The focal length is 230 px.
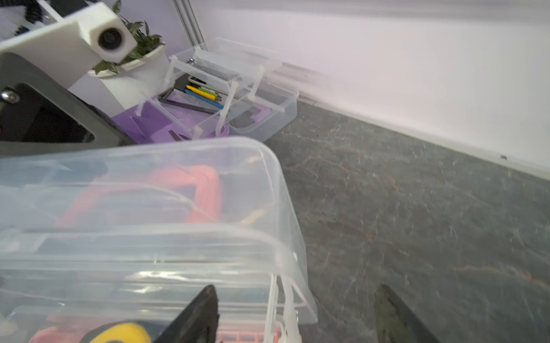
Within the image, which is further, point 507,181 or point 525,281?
point 507,181

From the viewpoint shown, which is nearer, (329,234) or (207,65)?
(329,234)

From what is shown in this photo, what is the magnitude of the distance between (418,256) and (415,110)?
241 millimetres

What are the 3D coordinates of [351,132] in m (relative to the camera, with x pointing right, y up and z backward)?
(0.149, 0.071, -0.427)

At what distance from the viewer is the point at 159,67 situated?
51.2cm

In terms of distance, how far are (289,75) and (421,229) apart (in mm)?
437

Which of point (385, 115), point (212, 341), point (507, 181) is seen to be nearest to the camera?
point (212, 341)

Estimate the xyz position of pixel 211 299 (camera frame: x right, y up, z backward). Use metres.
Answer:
(-0.024, -0.046, -0.090)

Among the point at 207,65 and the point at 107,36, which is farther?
the point at 207,65

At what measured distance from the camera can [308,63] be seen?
50.0 cm

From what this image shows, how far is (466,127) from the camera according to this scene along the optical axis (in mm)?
331

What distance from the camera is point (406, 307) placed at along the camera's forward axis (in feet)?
0.250

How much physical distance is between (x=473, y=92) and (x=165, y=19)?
74.2 cm

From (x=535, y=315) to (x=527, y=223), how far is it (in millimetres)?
105

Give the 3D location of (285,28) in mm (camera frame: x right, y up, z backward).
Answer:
(26, 291, -497)

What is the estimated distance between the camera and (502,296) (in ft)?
0.697

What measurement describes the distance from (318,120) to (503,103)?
0.952 feet

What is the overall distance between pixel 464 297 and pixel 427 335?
0.231 metres

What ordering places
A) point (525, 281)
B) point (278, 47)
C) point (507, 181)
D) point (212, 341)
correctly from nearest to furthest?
point (212, 341) → point (525, 281) → point (507, 181) → point (278, 47)

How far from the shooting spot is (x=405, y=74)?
14.22 inches

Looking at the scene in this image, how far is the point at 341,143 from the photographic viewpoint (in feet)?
1.359

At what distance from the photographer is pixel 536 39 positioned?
0.767 ft

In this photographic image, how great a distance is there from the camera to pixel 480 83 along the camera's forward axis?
11.52 inches
